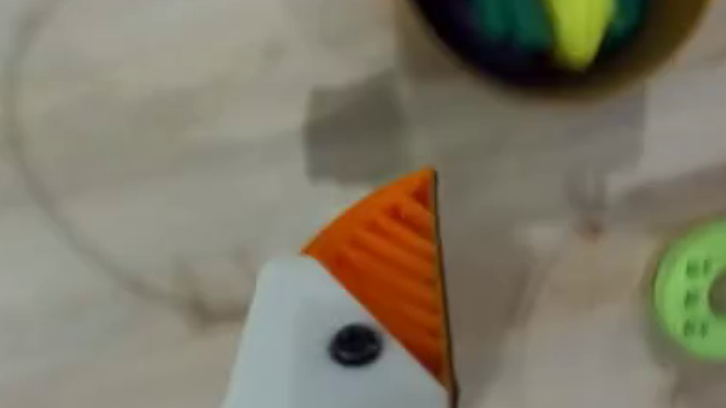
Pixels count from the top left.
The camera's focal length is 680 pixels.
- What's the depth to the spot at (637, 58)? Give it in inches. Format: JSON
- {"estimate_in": 12.2}
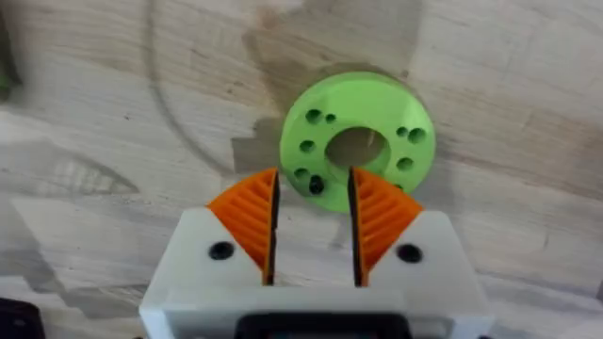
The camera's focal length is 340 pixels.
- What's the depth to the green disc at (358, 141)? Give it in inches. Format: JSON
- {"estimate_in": 8.4}
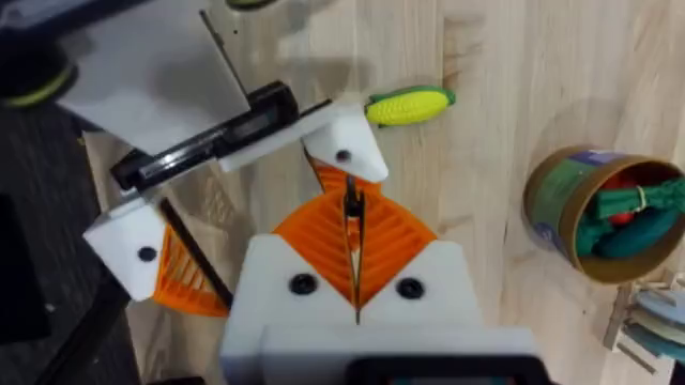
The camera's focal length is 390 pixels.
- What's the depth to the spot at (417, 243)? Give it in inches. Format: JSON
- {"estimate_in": 6.5}
